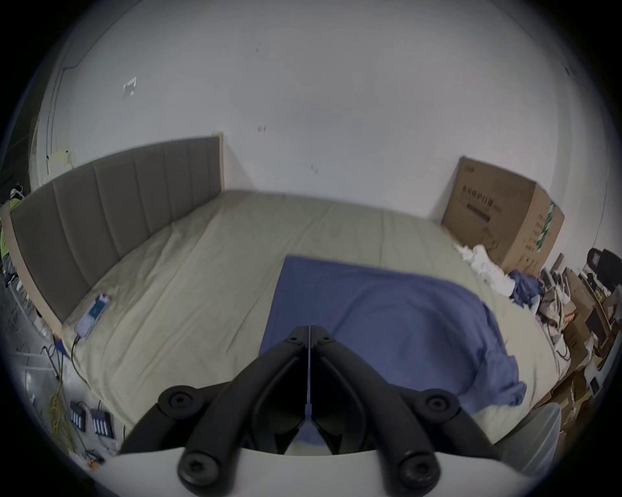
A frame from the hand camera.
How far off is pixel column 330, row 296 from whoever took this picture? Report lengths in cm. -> Roughly 42.3 cm.
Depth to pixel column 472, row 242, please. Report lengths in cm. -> Its depth is about 76.1 cm.
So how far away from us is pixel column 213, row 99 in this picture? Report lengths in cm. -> Looks like 79.2 cm.
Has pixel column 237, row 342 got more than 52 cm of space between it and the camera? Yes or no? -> no
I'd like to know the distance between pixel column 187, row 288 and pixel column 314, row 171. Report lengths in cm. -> Looks like 91.6 cm.
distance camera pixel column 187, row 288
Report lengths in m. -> 0.376 m, roughly.
